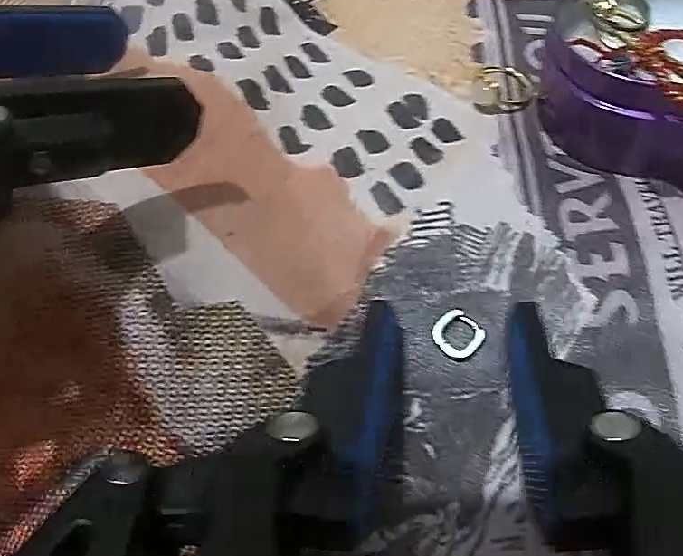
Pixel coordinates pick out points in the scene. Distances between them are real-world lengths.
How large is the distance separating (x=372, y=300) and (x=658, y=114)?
8.4 cm

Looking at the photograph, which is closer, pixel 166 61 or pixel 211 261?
pixel 211 261

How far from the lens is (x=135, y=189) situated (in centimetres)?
12.6

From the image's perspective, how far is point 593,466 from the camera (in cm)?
7.4

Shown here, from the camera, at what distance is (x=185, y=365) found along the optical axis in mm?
115

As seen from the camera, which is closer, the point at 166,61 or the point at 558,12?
the point at 558,12

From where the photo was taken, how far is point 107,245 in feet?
0.390

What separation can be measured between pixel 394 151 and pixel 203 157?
0.053 meters

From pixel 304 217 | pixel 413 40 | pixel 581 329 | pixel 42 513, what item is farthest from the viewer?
pixel 413 40

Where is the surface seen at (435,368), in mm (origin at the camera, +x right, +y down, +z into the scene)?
(20, 20, 122)

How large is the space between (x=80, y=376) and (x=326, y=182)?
0.265ft

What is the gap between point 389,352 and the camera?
0.348ft

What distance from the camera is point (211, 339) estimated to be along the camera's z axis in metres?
0.120

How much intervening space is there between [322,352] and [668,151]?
0.332ft

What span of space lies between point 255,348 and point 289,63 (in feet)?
0.312

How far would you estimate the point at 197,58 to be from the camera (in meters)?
0.160

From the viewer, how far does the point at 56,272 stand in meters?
0.116

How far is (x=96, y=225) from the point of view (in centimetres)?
12.1

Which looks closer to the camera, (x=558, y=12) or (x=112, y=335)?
(x=112, y=335)

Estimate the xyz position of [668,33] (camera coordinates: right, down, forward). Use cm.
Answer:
(9.7, -7.1, 13.4)

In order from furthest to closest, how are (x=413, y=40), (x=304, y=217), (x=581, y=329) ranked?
(x=413, y=40) → (x=304, y=217) → (x=581, y=329)

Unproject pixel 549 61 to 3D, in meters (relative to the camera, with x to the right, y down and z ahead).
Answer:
(0.055, -0.058, 0.134)

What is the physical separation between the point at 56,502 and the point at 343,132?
12.2cm
